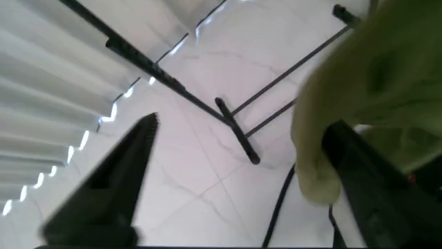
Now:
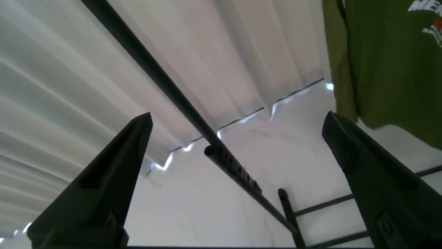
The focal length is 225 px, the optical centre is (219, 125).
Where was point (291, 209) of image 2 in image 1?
[228, 110]
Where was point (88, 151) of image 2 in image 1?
[22, 122]
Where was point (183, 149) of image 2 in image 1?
[124, 95]
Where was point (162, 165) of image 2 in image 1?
[109, 116]
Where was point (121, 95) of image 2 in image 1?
[32, 49]
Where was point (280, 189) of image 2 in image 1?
[216, 98]
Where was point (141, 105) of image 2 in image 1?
[60, 56]
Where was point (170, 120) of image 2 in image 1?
[98, 66]
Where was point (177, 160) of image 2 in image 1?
[121, 108]
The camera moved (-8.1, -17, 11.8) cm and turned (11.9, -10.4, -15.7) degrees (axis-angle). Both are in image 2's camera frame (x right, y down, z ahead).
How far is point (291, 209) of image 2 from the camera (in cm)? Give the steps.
Same point in image 1: (228, 110)
Lens distortion: small
With the camera's turn undone = (228, 110) rotated by (-11.9, 10.4, 15.7) degrees = (267, 166)
Disparity in y = 166 - 209 = -43 px
Pixels from centre = 166 - 125 = 41 px
Depth = (focal length × move down - pixels from centre × move ahead) / disparity = (225 × (-17) - 41 × 11.8) / (-43) = (-3825 - 483.8) / (-43) = -4308.8 / (-43) = 100.2 cm
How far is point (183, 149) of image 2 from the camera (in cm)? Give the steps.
Same point in image 1: (124, 95)
Lens distortion: small
With the camera's turn undone = (124, 95) rotated by (-11.9, 10.4, 15.7) degrees = (174, 124)
Disparity in y = 124 - 149 = -25 px
Pixels from centre = 124 - 125 = -1 px
Depth = (focal length × move down - pixels from centre × move ahead) / disparity = (225 × (-17) - (-1) × 11.8) / (-25) = (-3825 - (-11.8)) / (-25) = -3813.2 / (-25) = 152.5 cm
